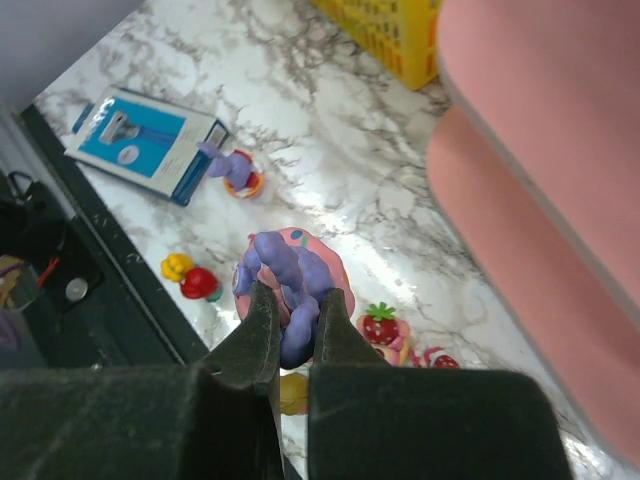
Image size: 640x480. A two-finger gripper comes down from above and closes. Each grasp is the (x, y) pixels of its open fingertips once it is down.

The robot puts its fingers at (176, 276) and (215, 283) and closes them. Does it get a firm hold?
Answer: No

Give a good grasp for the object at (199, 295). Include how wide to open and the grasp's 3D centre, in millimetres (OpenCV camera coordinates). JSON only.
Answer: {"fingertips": [[180, 297], [210, 258]], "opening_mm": 53, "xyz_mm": [-137, 39, 425]}

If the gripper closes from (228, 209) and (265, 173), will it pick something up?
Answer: No

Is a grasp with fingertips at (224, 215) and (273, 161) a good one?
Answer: No

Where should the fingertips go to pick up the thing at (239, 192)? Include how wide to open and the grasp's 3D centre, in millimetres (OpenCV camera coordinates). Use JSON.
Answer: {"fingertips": [[204, 178], [241, 147]], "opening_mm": 49, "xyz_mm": [-99, -79, 392]}

